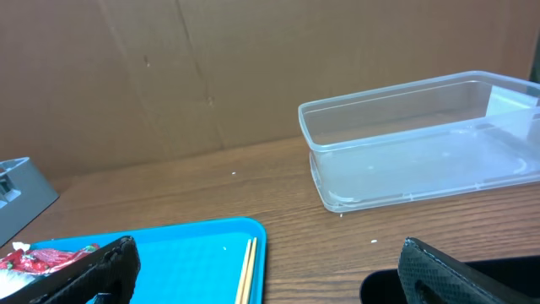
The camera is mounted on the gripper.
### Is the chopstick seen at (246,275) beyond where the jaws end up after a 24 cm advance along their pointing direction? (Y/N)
N

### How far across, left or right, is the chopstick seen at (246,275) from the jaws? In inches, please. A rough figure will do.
1 to the left

